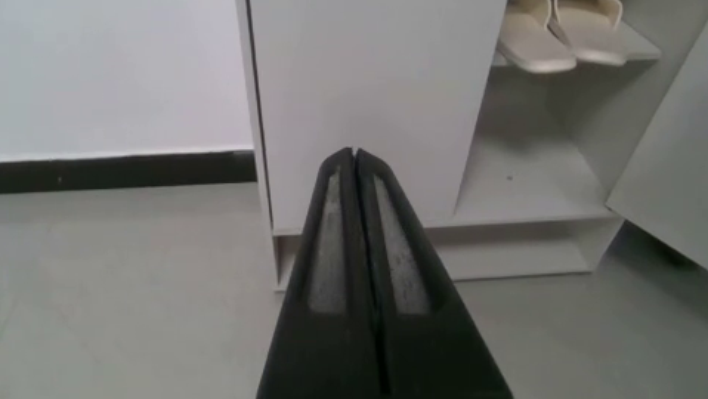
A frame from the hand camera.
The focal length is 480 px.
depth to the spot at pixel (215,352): 24 in
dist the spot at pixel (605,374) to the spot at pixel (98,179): 30 in
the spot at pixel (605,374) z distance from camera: 25 in
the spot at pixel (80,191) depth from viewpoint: 30 in
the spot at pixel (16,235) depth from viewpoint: 27 in
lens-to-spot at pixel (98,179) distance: 29 in
